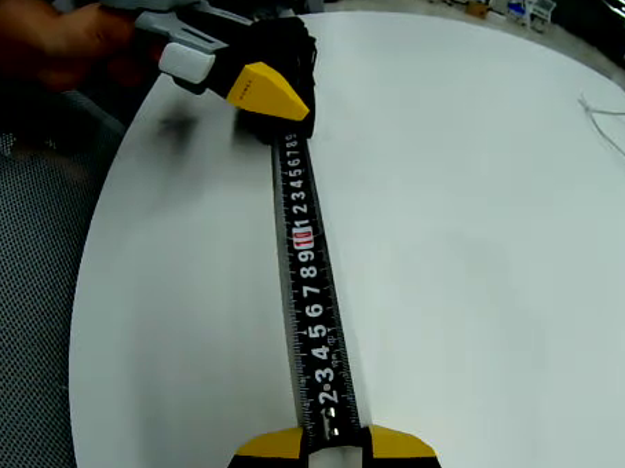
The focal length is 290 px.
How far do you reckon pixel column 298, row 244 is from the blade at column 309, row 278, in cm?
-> 2.0 cm.
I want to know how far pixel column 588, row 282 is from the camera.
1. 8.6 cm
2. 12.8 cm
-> 2. 12.8 cm
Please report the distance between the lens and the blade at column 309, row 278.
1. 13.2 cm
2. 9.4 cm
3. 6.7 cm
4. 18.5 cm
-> 1. 13.2 cm
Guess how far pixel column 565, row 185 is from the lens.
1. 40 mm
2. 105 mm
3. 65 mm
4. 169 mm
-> 4. 169 mm
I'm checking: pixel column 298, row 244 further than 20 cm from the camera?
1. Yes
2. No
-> 2. No
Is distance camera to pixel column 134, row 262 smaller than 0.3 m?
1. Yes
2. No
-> 1. Yes
